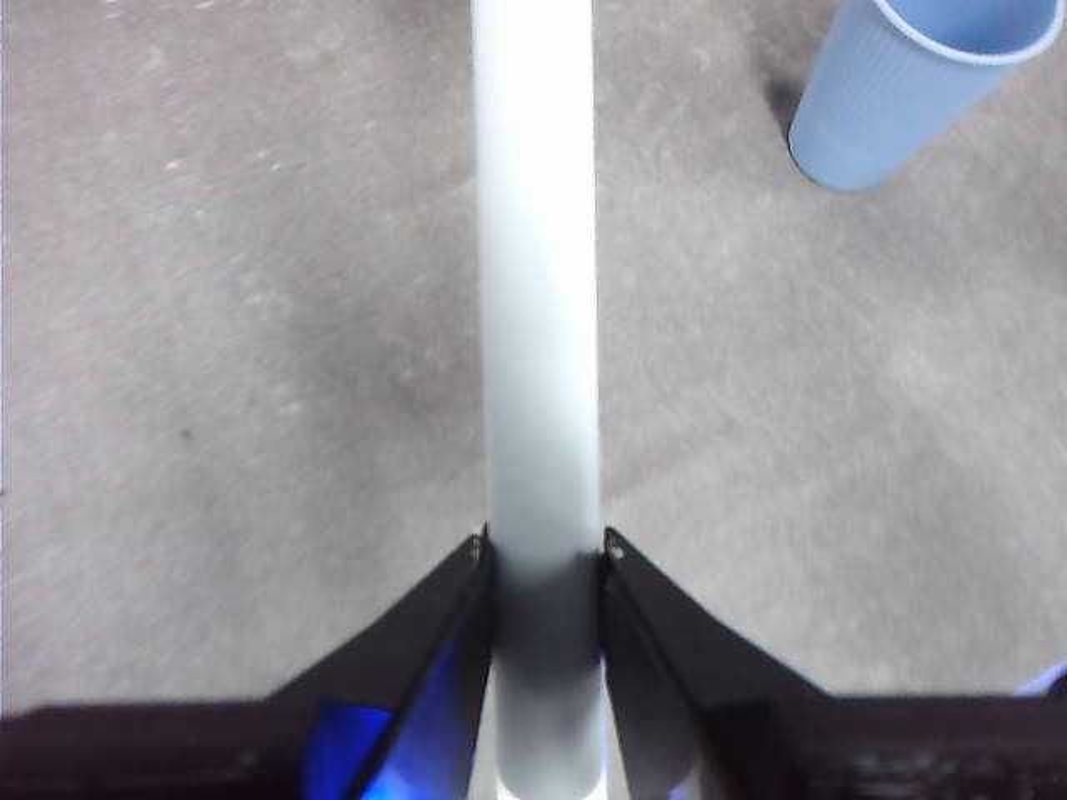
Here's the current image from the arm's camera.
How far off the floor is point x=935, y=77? ~9.5 cm.
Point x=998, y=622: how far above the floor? ~0.0 cm.
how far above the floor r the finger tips ~18.5 cm.
